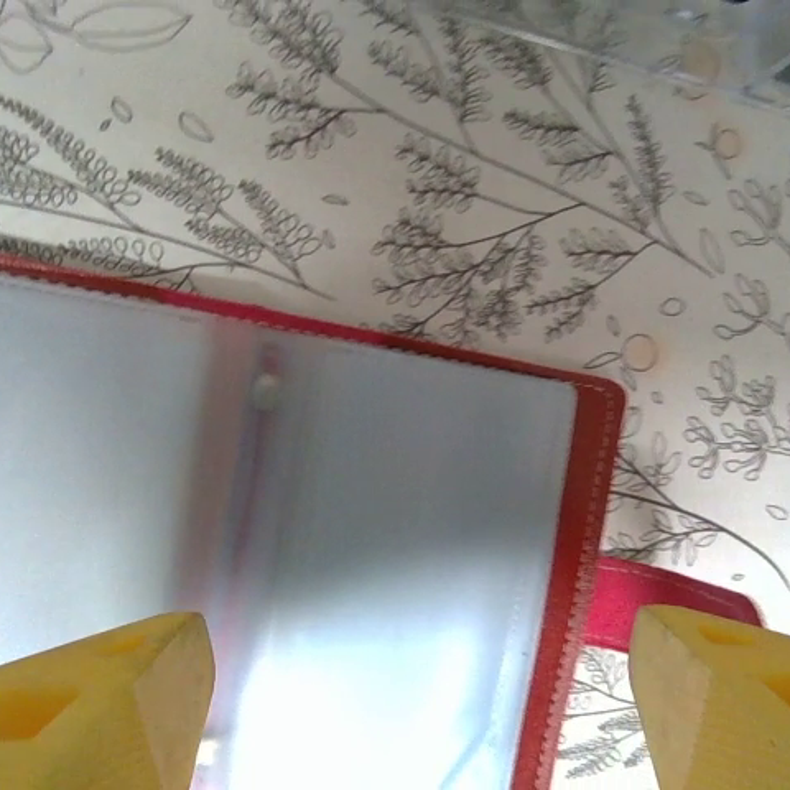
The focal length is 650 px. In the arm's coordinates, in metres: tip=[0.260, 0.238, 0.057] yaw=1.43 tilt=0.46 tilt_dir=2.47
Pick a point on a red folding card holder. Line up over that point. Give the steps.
Red folding card holder: at (377, 494)
Spot straight below the gripper: (369, 554)
Offset right in the picture ≈ 0.002 m
Offset up in the picture ≈ 0.013 m
Picture right, in the arm's axes = (cos(yaw), sin(yaw)) = (cos(1.43), sin(1.43)) = (0.140, 0.990)
Picture up, in the arm's axes = (-sin(yaw), cos(yaw)) = (-0.990, 0.140)
Move = offset right × picture right + offset up × picture up = 0.002 × (0.140, 0.990) + 0.013 × (-0.990, 0.140) = (-0.013, 0.004) m
New position = tip + move = (0.260, 0.238) + (-0.013, 0.004) = (0.247, 0.242) m
Distance to move = √((-0.013)² + 0.004²) = 0.014 m
Lined up already (within 0.02 m)? 0.014 < 0.02, so yes
